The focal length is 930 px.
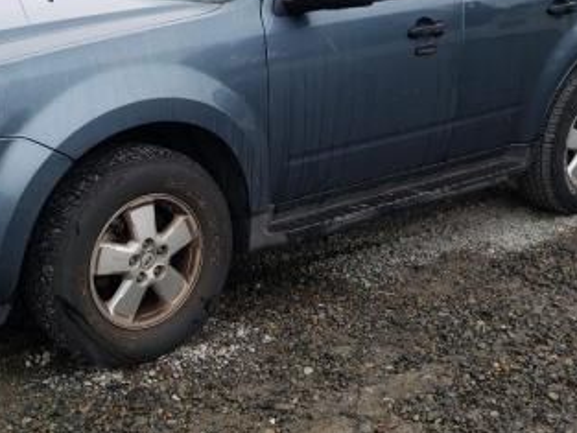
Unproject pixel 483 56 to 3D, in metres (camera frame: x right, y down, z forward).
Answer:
(0.89, -0.74, 4.31)

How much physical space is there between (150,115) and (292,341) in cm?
109

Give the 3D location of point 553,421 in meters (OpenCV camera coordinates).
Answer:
(0.86, 0.66, 3.19)

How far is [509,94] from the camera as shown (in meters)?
4.54

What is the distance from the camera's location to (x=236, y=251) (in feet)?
12.2

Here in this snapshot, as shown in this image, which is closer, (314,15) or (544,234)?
(314,15)

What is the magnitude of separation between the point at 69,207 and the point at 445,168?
201 cm

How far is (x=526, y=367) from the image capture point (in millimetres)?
3544

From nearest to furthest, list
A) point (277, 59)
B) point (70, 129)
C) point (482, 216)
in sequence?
point (70, 129)
point (277, 59)
point (482, 216)

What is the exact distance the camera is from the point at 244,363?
3.46m

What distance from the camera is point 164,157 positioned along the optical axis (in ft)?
10.7

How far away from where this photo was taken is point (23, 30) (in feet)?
10.3

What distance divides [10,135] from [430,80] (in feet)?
6.45

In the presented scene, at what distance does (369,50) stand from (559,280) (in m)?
1.43

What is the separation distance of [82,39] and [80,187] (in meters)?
0.51

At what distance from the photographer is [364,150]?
3934 mm

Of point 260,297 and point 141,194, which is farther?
point 260,297

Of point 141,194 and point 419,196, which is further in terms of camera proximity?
point 419,196

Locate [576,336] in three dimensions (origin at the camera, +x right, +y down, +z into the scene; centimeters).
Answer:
(112, 46, 382)

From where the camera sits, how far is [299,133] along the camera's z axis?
3.65 meters

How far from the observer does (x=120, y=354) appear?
3.27 metres

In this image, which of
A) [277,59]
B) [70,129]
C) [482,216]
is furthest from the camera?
[482,216]

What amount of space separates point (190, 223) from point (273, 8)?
88 cm
